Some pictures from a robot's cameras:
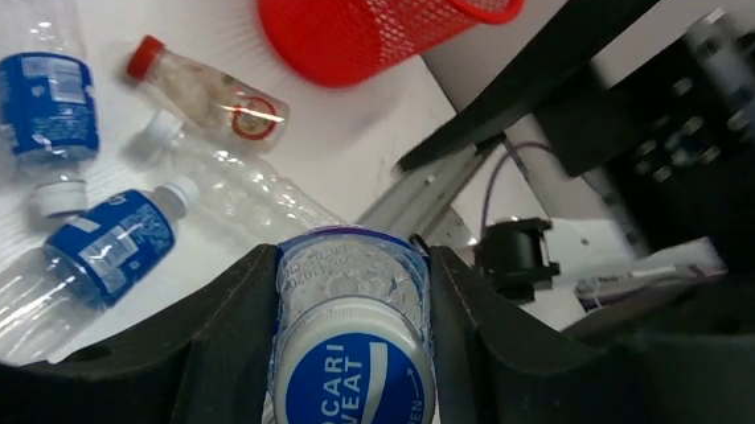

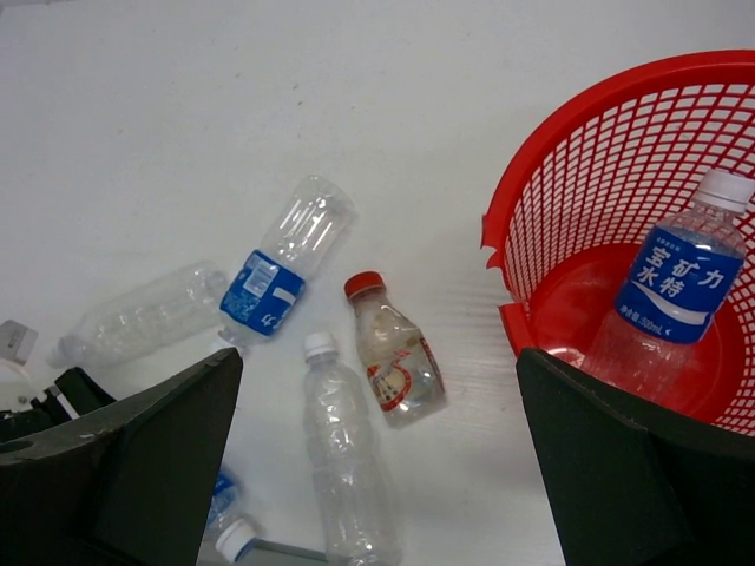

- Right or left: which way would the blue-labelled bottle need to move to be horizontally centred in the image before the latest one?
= right
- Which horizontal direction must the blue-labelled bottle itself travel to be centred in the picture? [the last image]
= right
